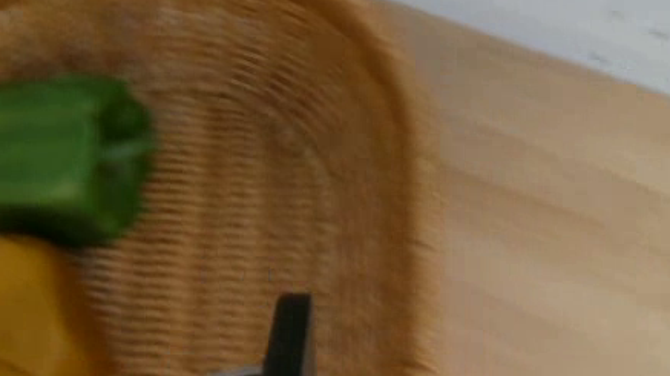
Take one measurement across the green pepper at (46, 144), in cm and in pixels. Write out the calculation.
Physical size: about 6.7 cm
Edges: (28, 234), (60, 77)
Size in the image = sqrt((60 - 28)^2 + (234 - 77)^2) = 160 px
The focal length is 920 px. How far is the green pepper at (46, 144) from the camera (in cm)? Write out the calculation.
Depth = focal length * physical size / size in the image = 920 * 6.7 / 160 = 38.5 cm
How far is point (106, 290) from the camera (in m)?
0.406
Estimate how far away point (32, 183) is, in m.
0.368
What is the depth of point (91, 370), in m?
0.365
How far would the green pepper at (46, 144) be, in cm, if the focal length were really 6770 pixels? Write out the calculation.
Depth = focal length * physical size / size in the image = 6770 * 6.7 / 160 = 283.5 cm
